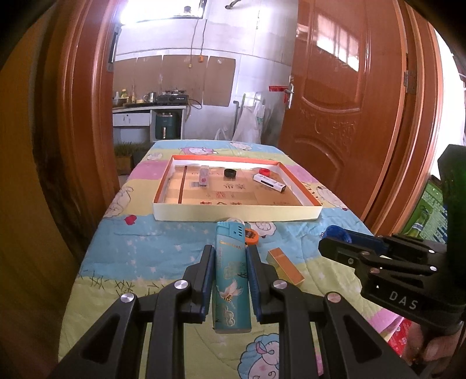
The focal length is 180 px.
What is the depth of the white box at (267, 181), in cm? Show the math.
True size: about 8.2 cm
Endpoints: (253, 175), (284, 189)
Size in the image = sqrt((284 - 253)^2 + (189 - 175)^2) = 34 px
Depth = focal length * true size / size in the image = 180 * 8.2 / 34 = 43.4 cm
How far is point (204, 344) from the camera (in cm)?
12.9
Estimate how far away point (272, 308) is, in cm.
6.8
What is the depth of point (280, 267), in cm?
20.6
